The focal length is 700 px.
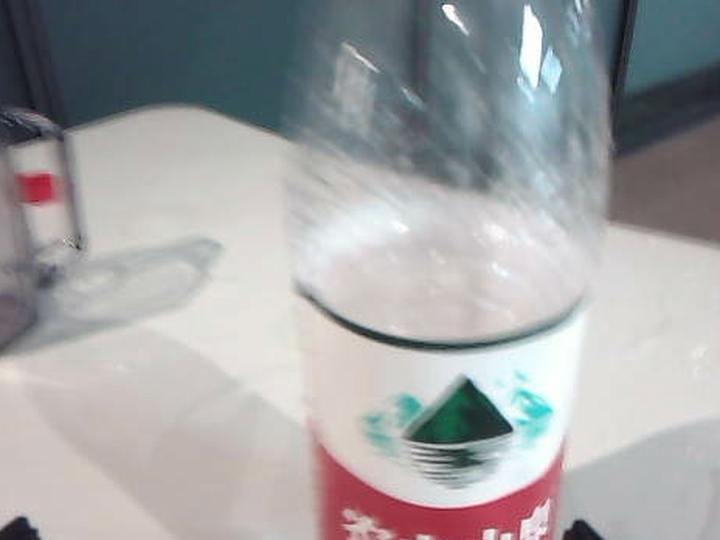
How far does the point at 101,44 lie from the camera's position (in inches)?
56.28

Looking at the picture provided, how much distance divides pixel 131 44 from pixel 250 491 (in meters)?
1.390

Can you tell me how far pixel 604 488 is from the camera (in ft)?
0.879

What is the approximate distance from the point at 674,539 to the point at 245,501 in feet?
0.507

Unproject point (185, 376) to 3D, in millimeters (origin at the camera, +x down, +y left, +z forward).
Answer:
(50, 83, 336)

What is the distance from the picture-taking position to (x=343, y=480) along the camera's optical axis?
155 mm

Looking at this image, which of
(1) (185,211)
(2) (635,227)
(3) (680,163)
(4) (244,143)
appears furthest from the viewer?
(3) (680,163)

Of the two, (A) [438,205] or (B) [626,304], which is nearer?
(A) [438,205]

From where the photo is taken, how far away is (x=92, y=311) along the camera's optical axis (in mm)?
388

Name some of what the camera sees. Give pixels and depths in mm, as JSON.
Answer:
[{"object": "bottle", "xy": [443, 366], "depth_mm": 130}]

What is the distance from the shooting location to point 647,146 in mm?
2987

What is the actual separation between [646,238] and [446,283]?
1.178ft

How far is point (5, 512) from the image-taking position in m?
0.266

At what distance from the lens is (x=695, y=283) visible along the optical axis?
0.399 metres

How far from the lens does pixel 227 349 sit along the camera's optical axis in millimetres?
355

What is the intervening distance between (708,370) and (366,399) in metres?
0.252

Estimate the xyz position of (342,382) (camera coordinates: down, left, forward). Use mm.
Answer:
(23, 4, 143)

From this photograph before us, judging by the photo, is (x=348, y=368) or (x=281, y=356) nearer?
(x=348, y=368)
